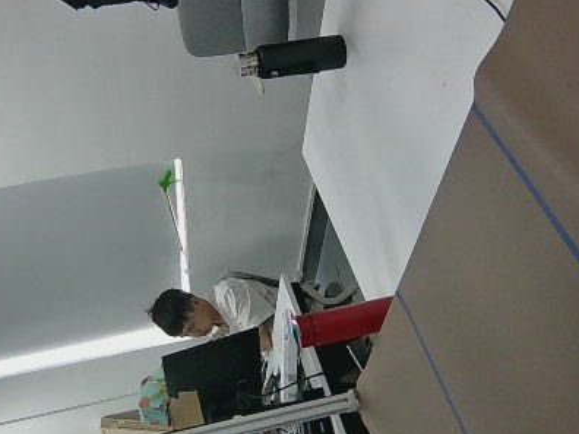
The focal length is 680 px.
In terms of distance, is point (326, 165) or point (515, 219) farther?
point (326, 165)

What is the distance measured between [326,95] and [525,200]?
0.885 meters

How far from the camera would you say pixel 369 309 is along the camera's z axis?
4.278 feet

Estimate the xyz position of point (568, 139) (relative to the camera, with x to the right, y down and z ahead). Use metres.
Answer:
(0.262, -0.073, 0.660)

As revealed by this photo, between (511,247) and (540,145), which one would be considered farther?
(511,247)

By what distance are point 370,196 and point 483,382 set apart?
1.936ft

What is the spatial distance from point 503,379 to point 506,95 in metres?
0.346

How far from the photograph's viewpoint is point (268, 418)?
133.1 cm

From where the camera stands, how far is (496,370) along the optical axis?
861 millimetres

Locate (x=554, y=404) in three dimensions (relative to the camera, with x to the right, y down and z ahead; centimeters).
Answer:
(28.8, 20.4, 75.5)

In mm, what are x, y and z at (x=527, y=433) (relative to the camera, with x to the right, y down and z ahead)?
(280, 256, 816)

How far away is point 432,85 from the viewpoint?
3.608 ft

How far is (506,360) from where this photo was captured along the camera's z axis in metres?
0.834

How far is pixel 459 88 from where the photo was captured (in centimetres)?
102.6

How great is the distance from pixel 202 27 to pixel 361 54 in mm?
1375

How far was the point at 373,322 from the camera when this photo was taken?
1.297 metres

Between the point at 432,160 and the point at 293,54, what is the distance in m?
0.401

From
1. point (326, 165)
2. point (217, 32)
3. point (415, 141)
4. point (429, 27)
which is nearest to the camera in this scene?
point (429, 27)

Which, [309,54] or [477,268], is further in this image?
[309,54]

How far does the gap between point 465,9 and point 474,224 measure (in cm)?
32.6

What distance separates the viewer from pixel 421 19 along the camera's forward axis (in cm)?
109.5

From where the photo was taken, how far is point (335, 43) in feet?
4.596

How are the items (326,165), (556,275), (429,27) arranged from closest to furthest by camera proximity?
(556,275), (429,27), (326,165)
